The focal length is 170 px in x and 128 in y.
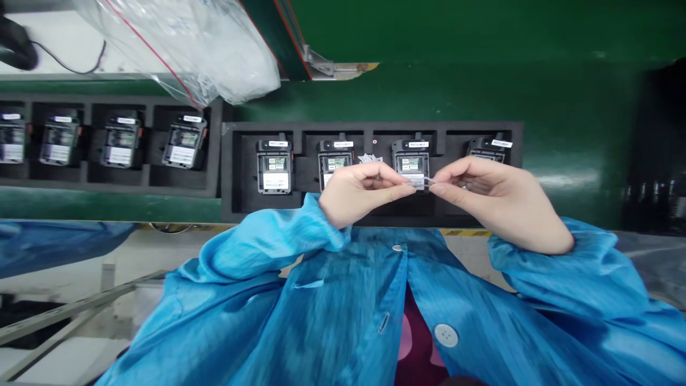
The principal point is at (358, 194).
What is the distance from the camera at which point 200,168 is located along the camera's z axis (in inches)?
11.81

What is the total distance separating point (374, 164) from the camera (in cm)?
17.6

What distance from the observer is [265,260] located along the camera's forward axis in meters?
0.197

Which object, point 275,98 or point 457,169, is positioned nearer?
point 457,169

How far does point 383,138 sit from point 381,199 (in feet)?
0.595

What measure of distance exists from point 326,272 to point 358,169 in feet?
0.611

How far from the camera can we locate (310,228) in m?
0.163

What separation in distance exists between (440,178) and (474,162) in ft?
0.107

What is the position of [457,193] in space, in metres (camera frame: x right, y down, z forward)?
(0.090, -0.001, 0.153)

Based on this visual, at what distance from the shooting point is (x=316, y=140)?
297mm

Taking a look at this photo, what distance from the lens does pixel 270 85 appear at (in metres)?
0.263

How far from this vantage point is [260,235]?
184mm

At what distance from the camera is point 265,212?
7.88 inches

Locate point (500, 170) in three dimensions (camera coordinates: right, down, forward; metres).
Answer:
(0.118, -0.026, 0.139)

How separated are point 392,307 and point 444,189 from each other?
0.540 feet

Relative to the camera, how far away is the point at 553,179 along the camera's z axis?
0.975 feet

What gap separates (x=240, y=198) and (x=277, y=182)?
8.8cm

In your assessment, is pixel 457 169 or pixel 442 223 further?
pixel 442 223

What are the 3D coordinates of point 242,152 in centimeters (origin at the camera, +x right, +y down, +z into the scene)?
(-21.0, -10.1, 30.3)

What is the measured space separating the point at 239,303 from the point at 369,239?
0.208m
